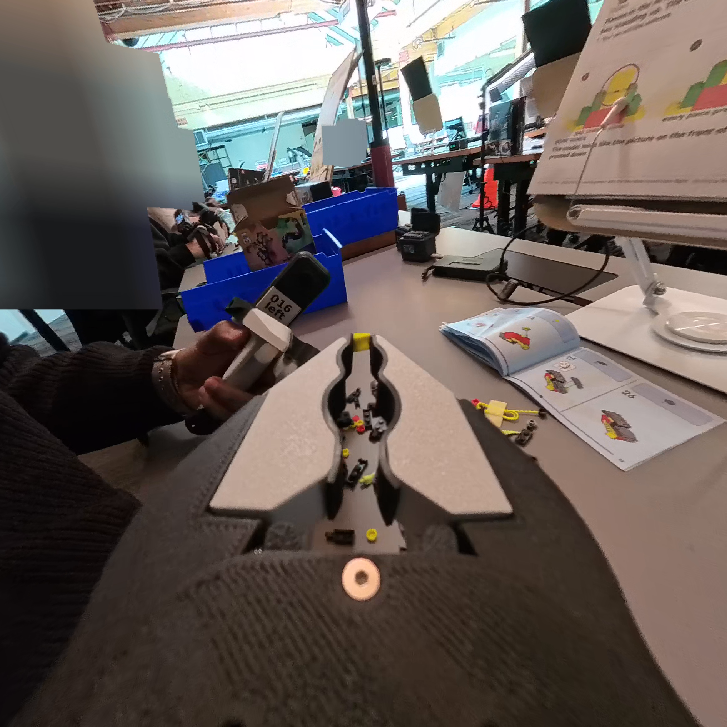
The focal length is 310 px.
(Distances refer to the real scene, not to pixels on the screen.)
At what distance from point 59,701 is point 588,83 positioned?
488 millimetres

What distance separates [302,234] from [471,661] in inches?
26.21

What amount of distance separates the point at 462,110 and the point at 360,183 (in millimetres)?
2031

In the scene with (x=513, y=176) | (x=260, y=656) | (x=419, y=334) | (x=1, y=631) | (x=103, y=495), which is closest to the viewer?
(x=260, y=656)

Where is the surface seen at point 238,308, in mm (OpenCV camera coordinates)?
(-100, -44, 246)

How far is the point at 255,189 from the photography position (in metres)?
0.61

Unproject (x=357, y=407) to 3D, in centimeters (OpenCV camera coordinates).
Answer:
(-0.8, 5.0, 34.9)

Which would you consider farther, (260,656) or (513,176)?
(513,176)

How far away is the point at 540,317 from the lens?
367mm

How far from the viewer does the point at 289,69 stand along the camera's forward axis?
4.94 metres

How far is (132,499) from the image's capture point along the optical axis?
11.54 inches

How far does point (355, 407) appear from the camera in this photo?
0.35 metres

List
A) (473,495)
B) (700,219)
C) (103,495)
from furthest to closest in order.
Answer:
(103,495) > (700,219) > (473,495)

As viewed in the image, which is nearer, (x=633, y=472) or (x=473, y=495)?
(x=473, y=495)

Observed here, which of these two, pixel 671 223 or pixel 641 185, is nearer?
pixel 671 223

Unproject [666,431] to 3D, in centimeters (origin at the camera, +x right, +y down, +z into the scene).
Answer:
(24.4, 5.5, 25.1)

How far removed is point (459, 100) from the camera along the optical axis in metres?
4.90

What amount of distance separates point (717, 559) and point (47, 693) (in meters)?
0.29

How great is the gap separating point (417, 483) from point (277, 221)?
0.64m

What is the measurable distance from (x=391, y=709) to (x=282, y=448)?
5.1 centimetres

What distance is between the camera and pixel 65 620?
0.626ft

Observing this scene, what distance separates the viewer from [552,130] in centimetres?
33.4

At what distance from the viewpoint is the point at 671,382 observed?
0.29 m
